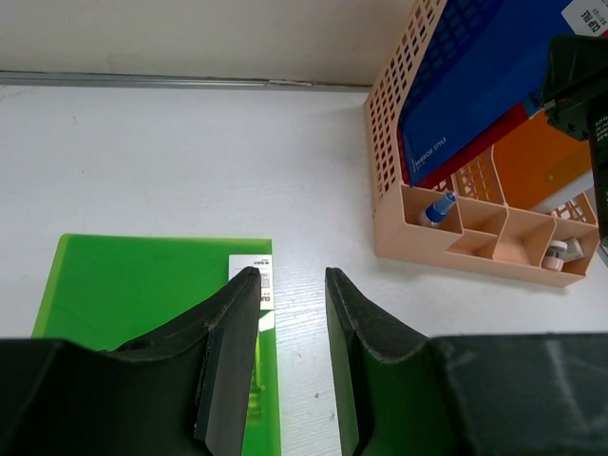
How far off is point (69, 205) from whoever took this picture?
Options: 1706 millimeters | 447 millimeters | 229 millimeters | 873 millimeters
447 millimeters
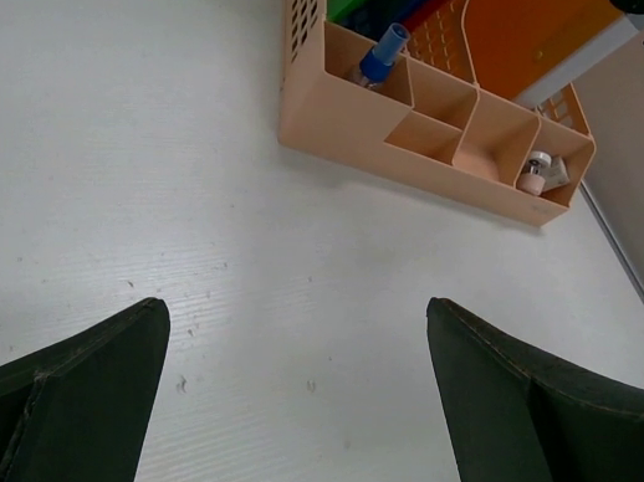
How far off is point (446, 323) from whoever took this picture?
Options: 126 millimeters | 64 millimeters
126 millimeters
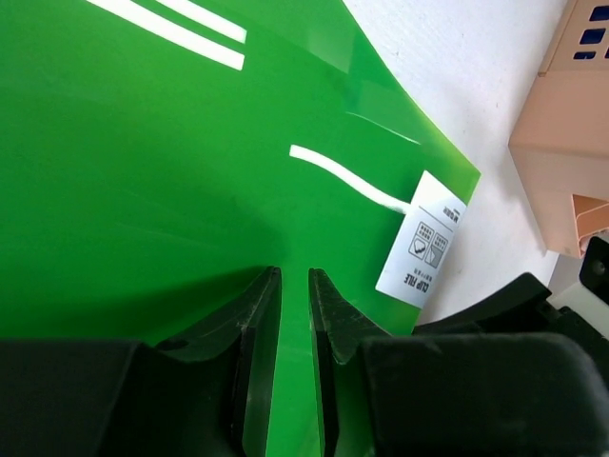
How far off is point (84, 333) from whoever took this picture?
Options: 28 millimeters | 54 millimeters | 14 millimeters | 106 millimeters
106 millimeters
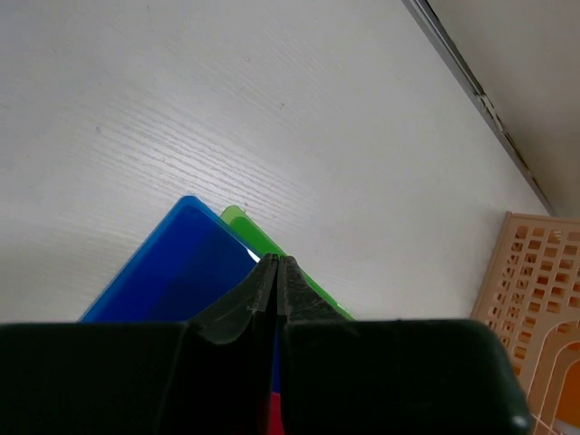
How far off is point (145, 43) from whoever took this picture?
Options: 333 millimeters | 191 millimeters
191 millimeters
